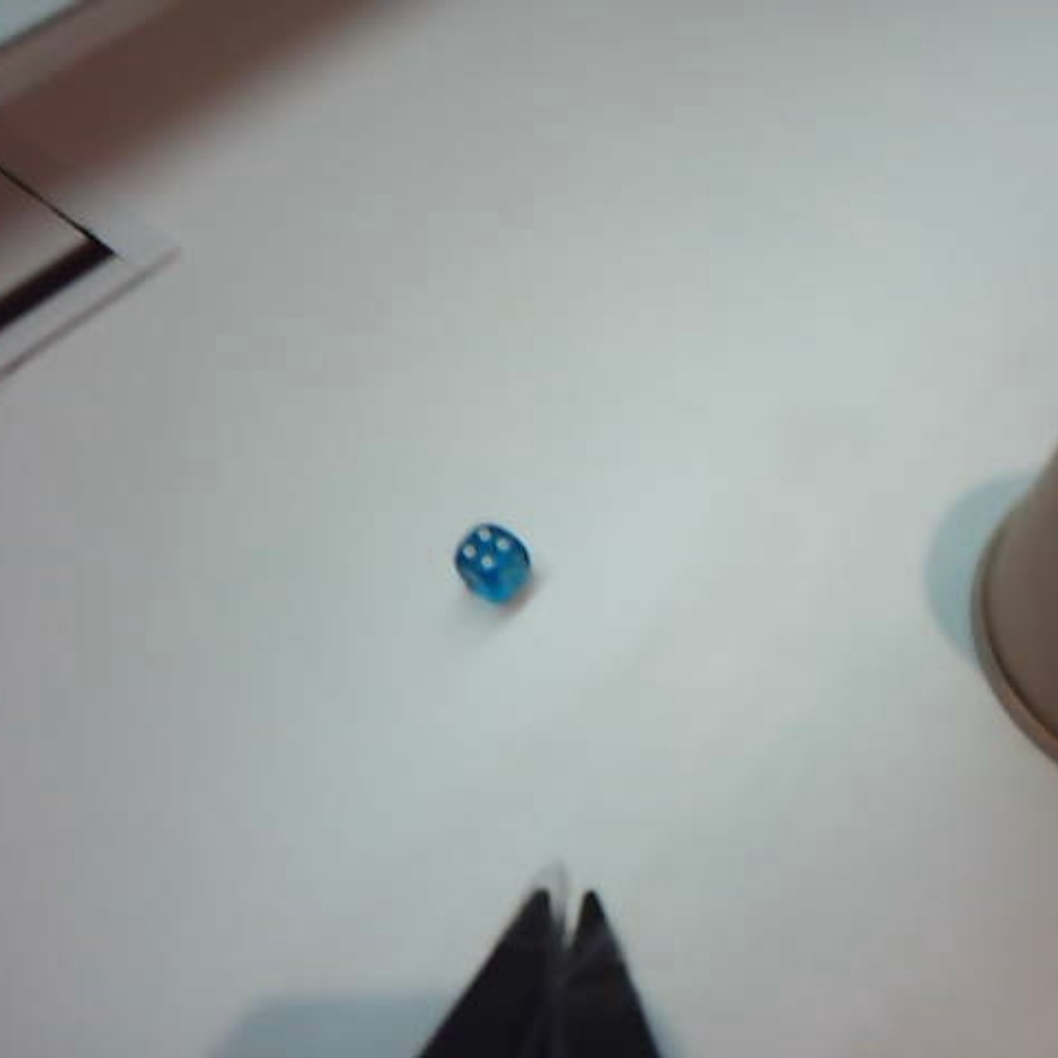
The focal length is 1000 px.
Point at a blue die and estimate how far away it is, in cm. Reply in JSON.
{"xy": [490, 560], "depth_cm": 20.3}
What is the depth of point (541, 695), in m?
0.198
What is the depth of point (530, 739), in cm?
19.3
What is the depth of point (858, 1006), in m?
0.162
